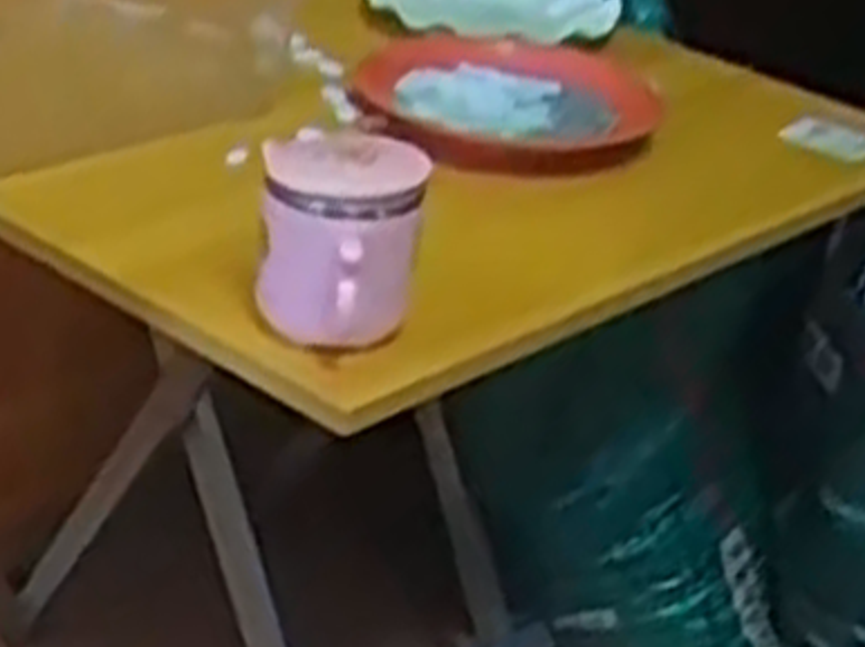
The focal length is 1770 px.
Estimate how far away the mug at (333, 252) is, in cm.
87.4
